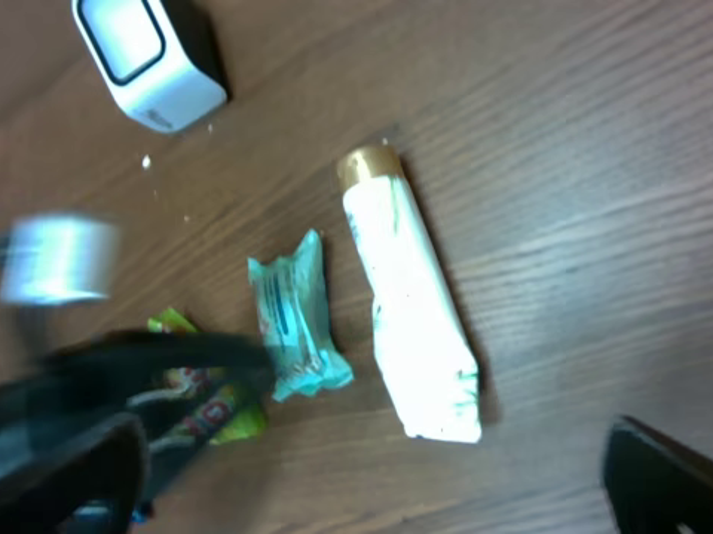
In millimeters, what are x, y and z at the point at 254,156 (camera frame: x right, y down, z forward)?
(-91, -100, 438)

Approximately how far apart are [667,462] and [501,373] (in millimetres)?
265

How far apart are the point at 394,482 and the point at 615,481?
0.300 metres

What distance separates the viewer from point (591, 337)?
303mm

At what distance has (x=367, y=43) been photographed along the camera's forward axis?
15.26 inches

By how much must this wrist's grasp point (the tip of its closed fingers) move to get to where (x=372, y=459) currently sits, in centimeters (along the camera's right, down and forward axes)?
(1.0, 11.4, 27.7)

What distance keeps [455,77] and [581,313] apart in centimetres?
19.0

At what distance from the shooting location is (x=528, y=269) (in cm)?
32.3

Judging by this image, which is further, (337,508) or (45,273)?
(337,508)

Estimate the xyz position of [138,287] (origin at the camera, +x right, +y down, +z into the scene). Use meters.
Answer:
(-0.224, 0.021, 0.504)

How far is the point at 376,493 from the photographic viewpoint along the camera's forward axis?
1.211ft

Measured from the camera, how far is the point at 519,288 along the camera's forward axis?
0.325 m

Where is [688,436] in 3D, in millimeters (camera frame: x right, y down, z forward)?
(196, 101, 277)

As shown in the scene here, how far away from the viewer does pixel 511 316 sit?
0.327 m

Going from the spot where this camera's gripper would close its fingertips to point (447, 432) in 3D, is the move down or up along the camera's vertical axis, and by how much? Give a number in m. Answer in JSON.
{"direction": "down", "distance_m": 0.077}

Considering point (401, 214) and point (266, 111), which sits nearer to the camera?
point (401, 214)

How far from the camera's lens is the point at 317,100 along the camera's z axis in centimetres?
40.8

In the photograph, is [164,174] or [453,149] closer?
[453,149]

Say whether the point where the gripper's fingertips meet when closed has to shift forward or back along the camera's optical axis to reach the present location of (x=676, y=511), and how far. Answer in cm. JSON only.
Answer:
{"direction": "back", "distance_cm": 2.3}

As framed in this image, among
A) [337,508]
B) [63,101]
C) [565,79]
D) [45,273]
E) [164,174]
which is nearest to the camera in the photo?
[45,273]

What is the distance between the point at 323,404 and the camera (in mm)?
394

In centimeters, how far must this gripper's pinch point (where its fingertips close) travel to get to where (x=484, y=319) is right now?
25.6

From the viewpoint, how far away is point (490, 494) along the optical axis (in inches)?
12.96

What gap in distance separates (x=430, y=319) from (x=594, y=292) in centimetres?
10.7

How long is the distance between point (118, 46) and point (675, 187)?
1.463 feet

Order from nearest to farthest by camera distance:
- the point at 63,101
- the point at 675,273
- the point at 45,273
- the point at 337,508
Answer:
the point at 45,273, the point at 675,273, the point at 337,508, the point at 63,101

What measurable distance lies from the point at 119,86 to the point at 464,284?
0.345 m
